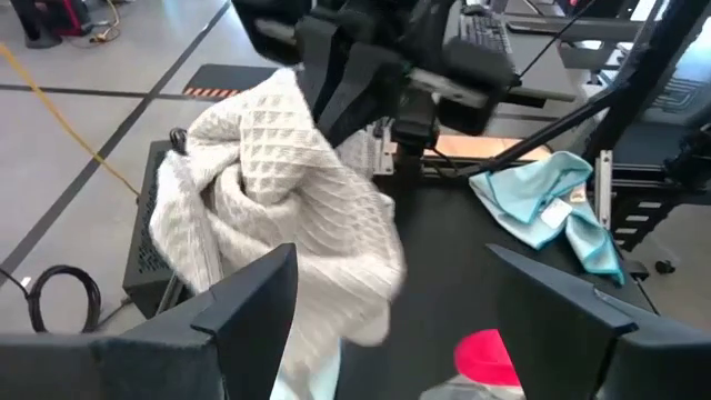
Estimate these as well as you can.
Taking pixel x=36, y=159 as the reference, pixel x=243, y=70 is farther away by 0.89 meters.
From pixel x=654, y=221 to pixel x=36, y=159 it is 2.87 meters.
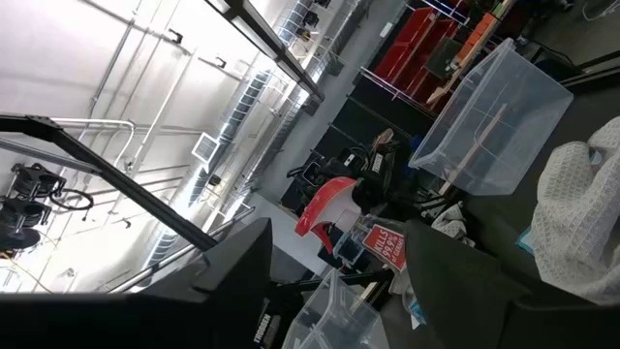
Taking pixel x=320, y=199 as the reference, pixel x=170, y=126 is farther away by 3.48 meters.
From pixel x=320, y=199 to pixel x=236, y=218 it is 5.33 meters.
